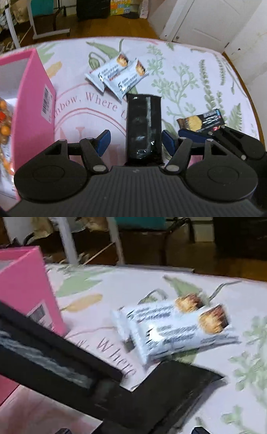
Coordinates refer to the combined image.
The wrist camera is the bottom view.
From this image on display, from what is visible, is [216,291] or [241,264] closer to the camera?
[216,291]

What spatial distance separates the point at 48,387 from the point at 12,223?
76.12 inches

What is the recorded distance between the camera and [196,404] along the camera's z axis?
8.43 inches

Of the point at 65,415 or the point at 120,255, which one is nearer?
the point at 65,415

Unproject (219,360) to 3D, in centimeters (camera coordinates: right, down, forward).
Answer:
(7.6, 3.0, 25.0)

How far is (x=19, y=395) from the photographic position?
263 millimetres

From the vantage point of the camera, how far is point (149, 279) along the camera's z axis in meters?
0.42

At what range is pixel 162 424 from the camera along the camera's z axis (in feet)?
0.61

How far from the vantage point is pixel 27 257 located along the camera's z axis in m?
0.27

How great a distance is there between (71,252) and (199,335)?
89.8cm

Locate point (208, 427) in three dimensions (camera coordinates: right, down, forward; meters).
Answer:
(0.054, 0.071, 0.195)

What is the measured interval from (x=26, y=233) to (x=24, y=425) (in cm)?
188.1

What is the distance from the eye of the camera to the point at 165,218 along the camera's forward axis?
155.0 cm

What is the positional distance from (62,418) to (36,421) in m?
0.03

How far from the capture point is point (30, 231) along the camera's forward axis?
73.44 inches

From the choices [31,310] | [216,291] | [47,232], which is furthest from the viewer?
[47,232]

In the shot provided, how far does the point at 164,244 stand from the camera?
53.58 inches

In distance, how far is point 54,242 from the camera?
6.059ft

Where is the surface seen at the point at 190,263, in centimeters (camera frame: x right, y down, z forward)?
(27.8, -31.3, 143.3)

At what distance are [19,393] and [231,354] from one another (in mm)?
202

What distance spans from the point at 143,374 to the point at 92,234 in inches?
65.27

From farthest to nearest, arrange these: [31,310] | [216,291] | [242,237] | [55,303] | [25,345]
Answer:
1. [242,237]
2. [216,291]
3. [55,303]
4. [31,310]
5. [25,345]

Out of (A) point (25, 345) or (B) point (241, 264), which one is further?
(B) point (241, 264)
